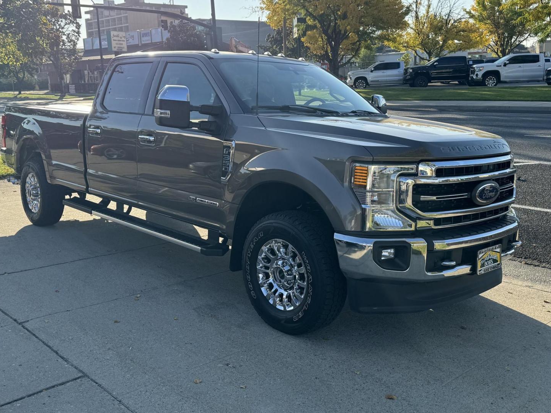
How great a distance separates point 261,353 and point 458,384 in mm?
1261

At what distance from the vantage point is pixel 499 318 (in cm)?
449

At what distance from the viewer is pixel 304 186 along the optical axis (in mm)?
3899

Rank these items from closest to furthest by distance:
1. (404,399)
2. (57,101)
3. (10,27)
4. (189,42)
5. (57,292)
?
(404,399) < (57,292) < (57,101) < (10,27) < (189,42)

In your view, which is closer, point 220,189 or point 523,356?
point 523,356

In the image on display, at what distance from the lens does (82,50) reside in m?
79.2

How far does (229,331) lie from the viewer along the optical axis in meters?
4.22

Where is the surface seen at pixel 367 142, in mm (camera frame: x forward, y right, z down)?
(3736, 594, -415)

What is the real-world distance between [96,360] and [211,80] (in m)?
2.43

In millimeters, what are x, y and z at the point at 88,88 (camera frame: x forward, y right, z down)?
(64520, -20980, -13205)

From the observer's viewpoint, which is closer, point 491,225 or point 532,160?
point 491,225

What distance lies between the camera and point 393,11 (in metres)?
33.4

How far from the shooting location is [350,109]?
516 cm

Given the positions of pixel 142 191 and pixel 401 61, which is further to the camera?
pixel 401 61

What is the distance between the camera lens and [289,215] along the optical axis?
4.08 m

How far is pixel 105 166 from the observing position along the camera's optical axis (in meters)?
5.89

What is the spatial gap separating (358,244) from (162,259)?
2.98 m

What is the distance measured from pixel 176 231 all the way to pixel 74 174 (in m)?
1.88

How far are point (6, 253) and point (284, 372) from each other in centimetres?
382

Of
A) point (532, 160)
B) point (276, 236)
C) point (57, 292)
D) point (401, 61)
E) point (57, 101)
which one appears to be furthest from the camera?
point (401, 61)

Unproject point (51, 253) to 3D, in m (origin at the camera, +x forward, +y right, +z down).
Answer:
(6.11, -2.39, 0.50)

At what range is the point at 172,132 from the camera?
4983 millimetres

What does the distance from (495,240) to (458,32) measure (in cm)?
4865
